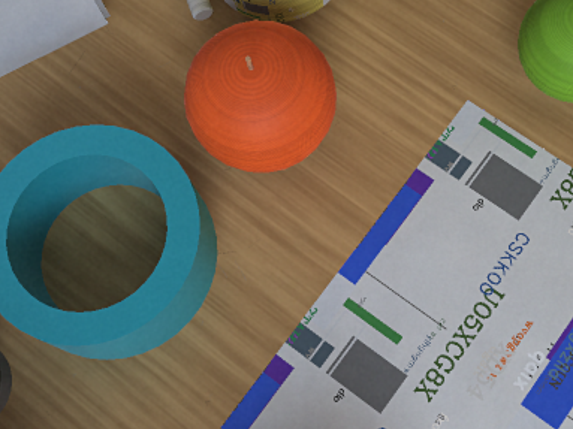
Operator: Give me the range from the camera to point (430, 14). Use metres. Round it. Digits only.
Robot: 0.53
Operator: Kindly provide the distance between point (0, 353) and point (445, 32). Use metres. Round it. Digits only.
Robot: 0.28
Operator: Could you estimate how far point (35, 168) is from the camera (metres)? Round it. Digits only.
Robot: 0.47
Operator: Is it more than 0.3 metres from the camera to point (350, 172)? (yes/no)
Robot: yes
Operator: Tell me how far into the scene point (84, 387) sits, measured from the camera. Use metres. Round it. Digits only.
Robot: 0.49
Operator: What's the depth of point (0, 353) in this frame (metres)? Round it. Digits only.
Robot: 0.49
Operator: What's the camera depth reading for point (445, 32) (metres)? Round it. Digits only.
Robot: 0.52
